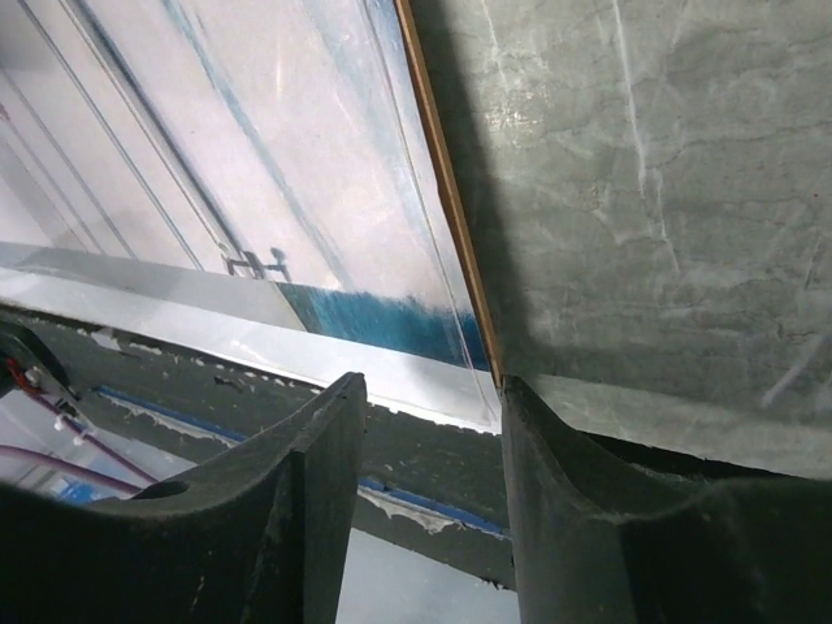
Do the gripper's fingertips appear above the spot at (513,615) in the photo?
yes
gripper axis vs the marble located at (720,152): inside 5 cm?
no
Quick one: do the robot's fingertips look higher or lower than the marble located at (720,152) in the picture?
lower
